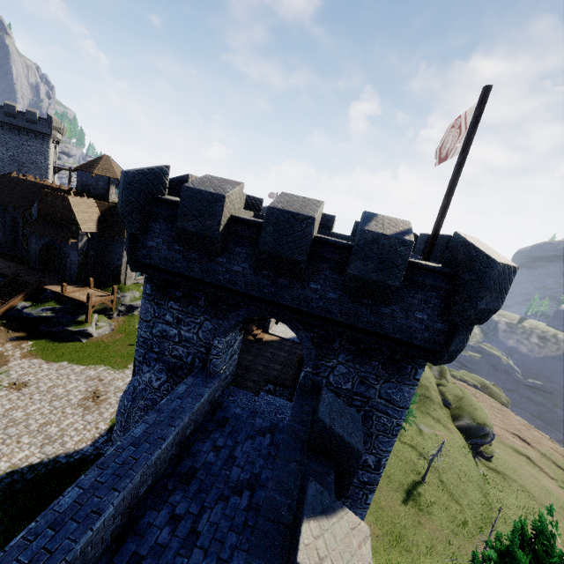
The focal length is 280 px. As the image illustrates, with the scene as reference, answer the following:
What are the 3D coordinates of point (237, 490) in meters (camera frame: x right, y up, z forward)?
(-1.14, -5.33, 7.21)

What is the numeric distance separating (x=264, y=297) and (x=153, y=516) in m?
5.71

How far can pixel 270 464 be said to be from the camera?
8156 millimetres

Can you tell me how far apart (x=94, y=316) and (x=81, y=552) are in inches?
1133

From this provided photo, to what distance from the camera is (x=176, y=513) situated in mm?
6371

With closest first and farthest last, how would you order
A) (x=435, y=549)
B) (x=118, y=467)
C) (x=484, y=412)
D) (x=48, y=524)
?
(x=48, y=524) < (x=118, y=467) < (x=435, y=549) < (x=484, y=412)

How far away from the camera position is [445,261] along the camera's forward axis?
24.8 feet

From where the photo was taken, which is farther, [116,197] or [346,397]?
[116,197]

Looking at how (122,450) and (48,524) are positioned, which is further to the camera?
(122,450)

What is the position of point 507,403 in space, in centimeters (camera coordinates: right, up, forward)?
(4903, -2639, 6141)

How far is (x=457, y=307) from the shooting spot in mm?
7223

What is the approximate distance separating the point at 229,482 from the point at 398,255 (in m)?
7.30

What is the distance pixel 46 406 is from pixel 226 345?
60.5ft

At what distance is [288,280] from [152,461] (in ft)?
18.0

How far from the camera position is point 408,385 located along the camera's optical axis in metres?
8.59

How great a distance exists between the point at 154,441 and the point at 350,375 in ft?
18.8

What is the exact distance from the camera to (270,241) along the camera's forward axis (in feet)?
25.2

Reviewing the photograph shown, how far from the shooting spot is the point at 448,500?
2419 centimetres

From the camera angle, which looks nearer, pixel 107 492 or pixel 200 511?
pixel 107 492

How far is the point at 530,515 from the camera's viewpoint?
27125mm

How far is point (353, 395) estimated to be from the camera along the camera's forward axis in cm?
904

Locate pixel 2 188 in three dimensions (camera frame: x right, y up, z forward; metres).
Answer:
(-34.20, 11.47, 34.47)

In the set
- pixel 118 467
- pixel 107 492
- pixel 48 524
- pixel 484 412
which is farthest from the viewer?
pixel 484 412
